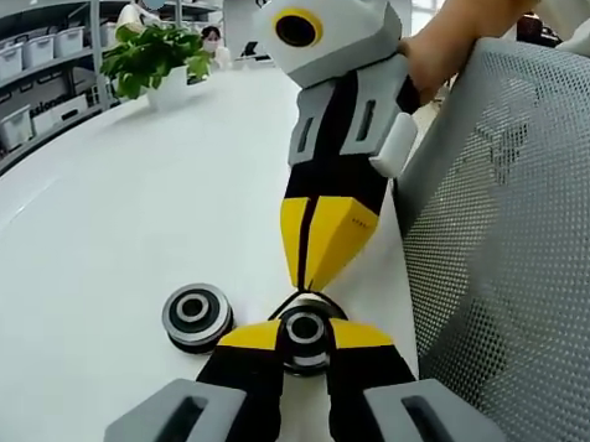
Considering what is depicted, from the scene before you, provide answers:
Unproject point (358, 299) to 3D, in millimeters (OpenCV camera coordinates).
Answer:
(41, 52, 163)

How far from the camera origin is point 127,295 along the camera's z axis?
16.5 centimetres

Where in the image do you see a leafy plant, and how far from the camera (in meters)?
(155, 53), 0.558 meters

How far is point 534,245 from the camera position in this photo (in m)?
0.097

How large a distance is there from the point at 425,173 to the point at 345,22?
0.164 m

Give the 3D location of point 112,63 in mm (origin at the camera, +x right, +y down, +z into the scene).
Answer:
(-544, -433, 515)

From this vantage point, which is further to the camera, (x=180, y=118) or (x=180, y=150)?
(x=180, y=118)

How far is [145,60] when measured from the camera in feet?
1.837

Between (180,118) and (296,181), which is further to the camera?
(180,118)

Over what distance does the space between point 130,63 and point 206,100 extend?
0.927ft

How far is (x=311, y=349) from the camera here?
0.395 feet

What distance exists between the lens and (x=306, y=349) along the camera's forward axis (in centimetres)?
12.0

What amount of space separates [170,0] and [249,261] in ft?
13.028

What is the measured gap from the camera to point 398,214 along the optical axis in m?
0.245

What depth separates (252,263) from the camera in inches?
7.59

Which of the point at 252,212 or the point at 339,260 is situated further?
the point at 252,212

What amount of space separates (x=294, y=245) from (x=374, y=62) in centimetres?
11.3

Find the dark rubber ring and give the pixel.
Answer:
(295, 306)

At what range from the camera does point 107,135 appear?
1.806 ft
